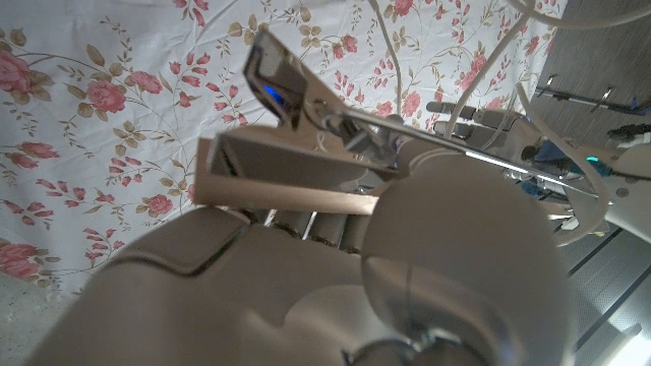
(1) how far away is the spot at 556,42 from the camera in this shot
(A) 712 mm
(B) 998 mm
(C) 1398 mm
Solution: C
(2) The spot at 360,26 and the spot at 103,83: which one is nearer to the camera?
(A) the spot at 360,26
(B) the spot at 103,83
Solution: B
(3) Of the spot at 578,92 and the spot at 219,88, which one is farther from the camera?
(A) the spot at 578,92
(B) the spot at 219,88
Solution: A
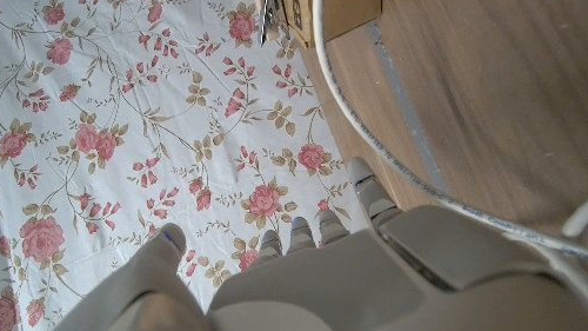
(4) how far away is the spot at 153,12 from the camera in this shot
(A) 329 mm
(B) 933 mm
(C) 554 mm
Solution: C
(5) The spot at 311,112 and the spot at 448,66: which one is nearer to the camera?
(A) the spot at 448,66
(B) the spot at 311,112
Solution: A
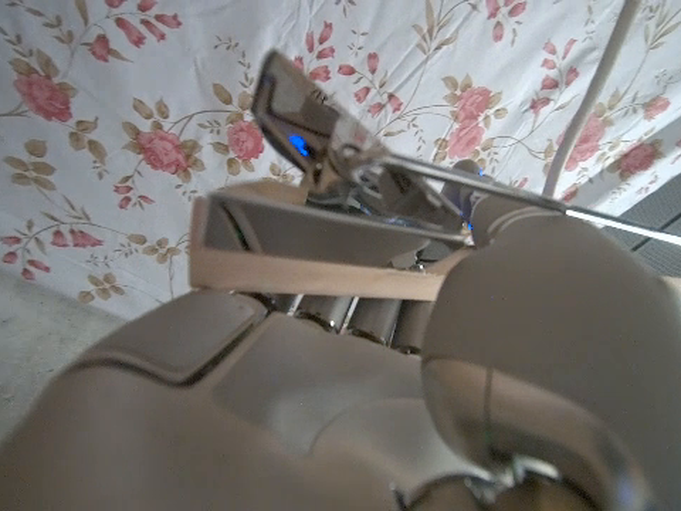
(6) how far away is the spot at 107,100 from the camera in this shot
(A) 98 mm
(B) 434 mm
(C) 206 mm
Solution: B
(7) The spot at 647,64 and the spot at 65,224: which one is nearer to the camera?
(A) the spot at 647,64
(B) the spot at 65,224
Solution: A
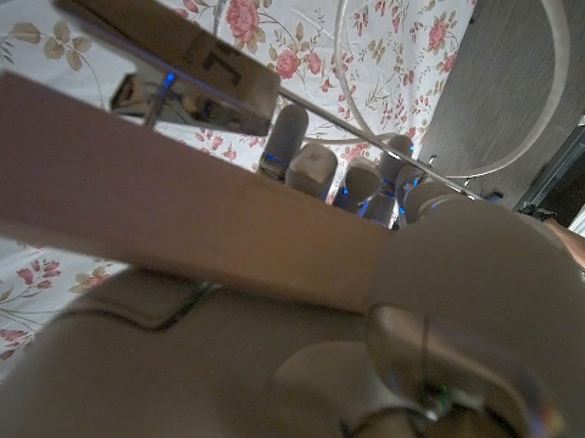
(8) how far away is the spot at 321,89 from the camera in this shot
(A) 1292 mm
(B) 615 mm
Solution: B
